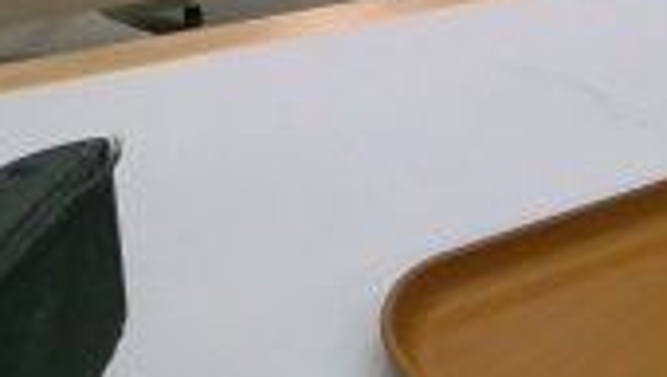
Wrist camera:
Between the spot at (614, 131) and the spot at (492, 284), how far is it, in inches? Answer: Close to 4.7in.
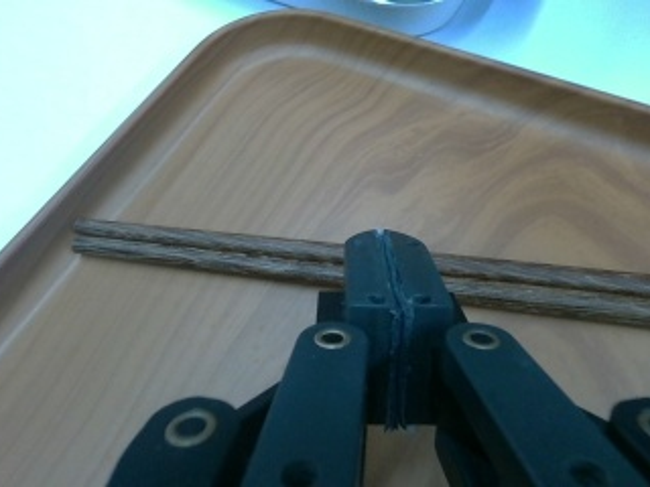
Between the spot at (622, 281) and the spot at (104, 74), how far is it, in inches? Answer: Close to 7.0in.
